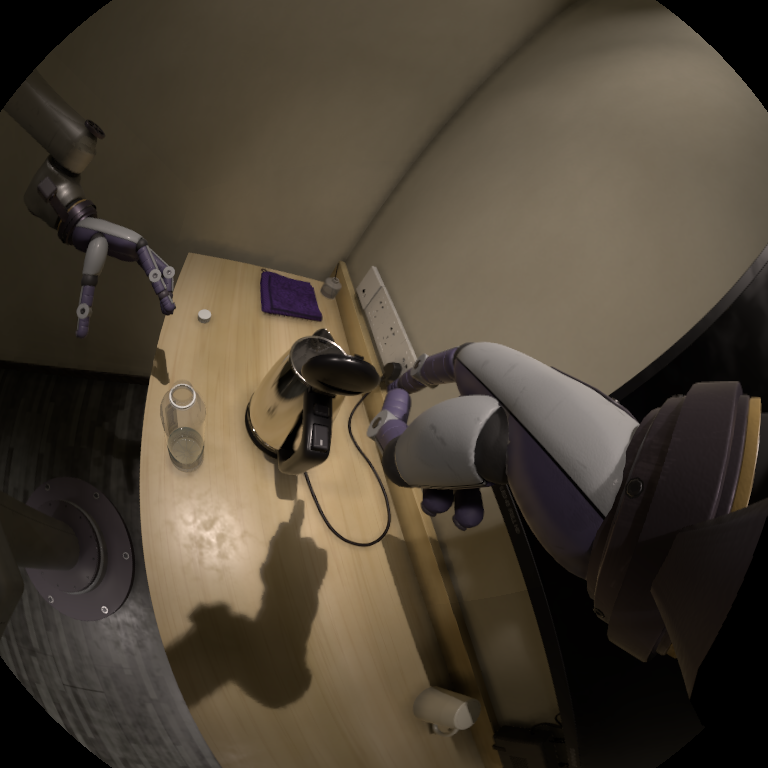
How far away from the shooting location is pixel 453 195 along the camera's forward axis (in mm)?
494

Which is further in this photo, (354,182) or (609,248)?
(354,182)

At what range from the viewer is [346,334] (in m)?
0.748

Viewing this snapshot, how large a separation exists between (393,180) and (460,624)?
1042 millimetres

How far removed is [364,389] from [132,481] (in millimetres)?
1115

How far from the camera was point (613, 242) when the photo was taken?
0.839ft

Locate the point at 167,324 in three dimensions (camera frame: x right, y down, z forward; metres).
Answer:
(-0.444, -0.122, 0.455)

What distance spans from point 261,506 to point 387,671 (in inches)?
14.59

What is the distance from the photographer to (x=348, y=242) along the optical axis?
0.795 metres

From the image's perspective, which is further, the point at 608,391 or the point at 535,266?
the point at 535,266

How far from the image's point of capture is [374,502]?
51.5cm

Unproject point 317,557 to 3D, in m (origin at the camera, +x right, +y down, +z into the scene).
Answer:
(-0.108, 0.282, 0.393)

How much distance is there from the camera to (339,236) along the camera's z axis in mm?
767

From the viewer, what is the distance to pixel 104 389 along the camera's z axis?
82.6 cm

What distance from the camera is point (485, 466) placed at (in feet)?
0.253

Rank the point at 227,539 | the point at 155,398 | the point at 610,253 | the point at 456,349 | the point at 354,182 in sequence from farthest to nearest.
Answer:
1. the point at 354,182
2. the point at 155,398
3. the point at 227,539
4. the point at 610,253
5. the point at 456,349

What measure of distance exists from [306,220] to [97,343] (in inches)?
37.44

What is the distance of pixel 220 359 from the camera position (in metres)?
0.495

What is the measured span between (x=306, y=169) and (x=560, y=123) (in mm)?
588

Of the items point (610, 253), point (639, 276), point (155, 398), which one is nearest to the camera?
point (639, 276)

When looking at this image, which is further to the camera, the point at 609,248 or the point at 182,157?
the point at 182,157

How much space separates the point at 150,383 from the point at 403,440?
19.66 inches

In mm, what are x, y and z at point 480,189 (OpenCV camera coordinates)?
(187, -377, 438)
